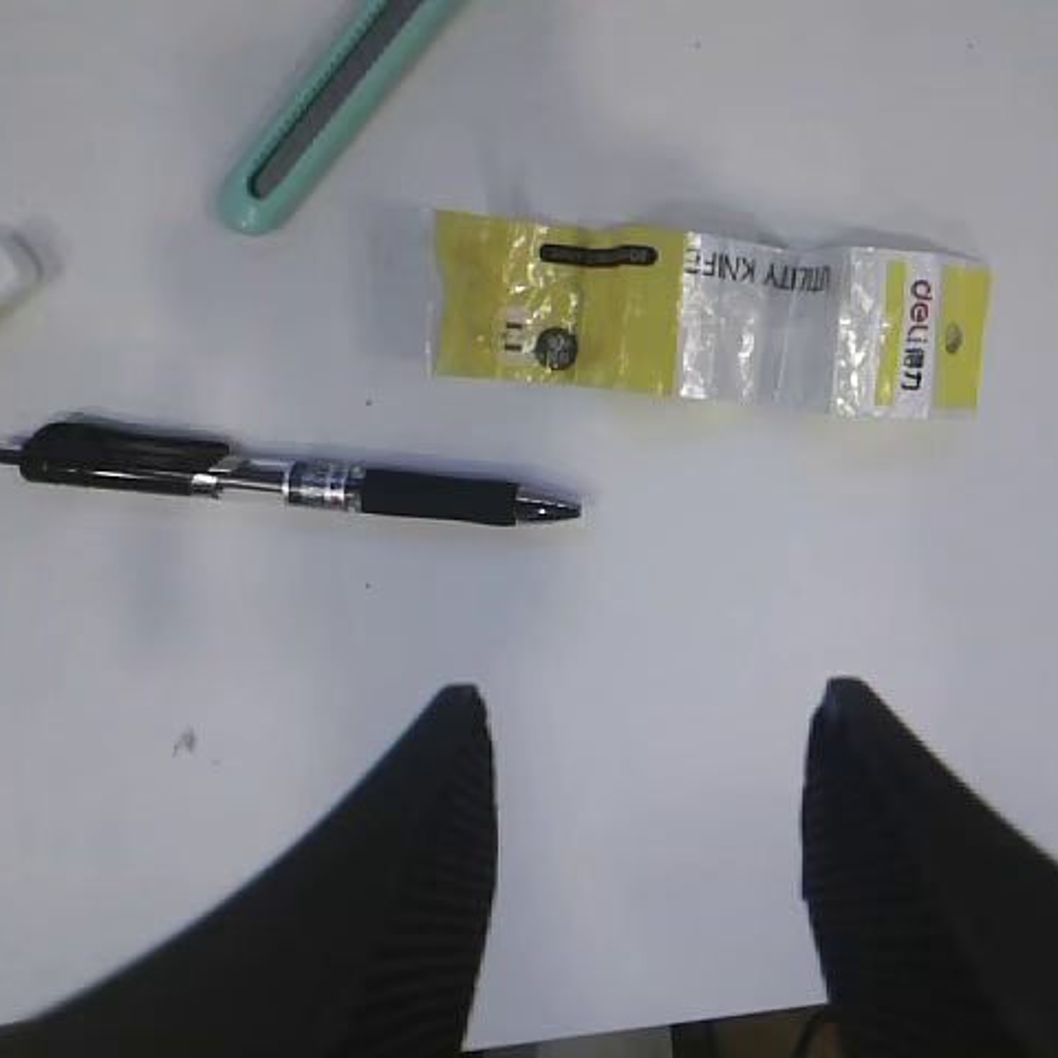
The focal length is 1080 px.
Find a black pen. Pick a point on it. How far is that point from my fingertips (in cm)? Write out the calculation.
Where the fingertips would meet: at (641, 714), depth ≈ 12.1 cm
Black pen: at (82, 452), depth ≈ 26.8 cm
Ahead = object depth - fingertip depth = 26.8 - 12.1 = 14.7 cm
Right of the fingertips ≈ -13.9 cm
Down from the fingertips ≈ -3.4 cm
Total distance = √(ahead² + right² + down²) = √(14.7² + (-13.9)² + (-3.4)²) = 20.5 cm
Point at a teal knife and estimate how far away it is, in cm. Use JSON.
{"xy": [386, 38], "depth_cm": 25.5}
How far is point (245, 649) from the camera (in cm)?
28.2
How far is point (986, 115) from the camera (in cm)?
26.0
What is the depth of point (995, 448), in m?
0.27
